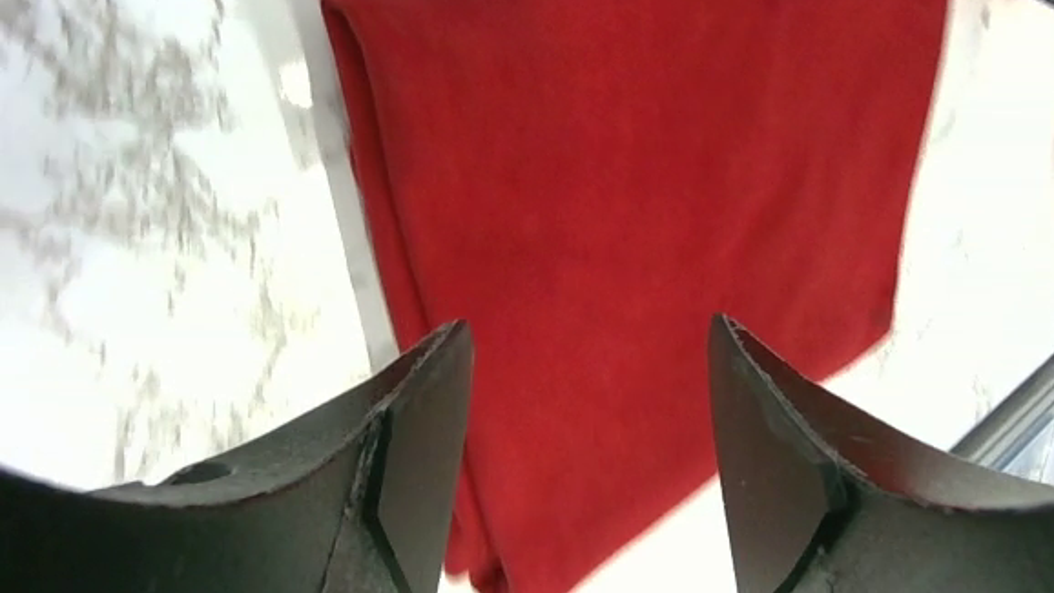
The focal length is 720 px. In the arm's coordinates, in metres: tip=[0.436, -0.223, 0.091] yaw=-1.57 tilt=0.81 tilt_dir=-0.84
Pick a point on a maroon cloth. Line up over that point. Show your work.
Maroon cloth: pixel (626, 143)
Going straight down, the gripper lands at: (449, 251)
Gap right in the image ≈ 0.061 m
Gap up in the image ≈ 0.021 m
Image right, in the arm's axes = (cos(yaw), sin(yaw)) = (cos(-1.57), sin(-1.57)) = (0.001, -1.000)
Image up, in the arm's axes = (-sin(yaw), cos(yaw)) = (1.000, 0.001)
Move = gap right × image right + gap up × image up = 0.061 × (0.001, -1.000) + 0.021 × (1.000, 0.001) = (0.021, -0.061) m
Target = tip + move = (0.436, -0.223) + (0.021, -0.061) = (0.457, -0.284) m
Length of the move = √(0.021² + (-0.061)²) = 0.065 m
Lined up before the move (within 0.02 m)? 0.065 ≥ 0.02, so no
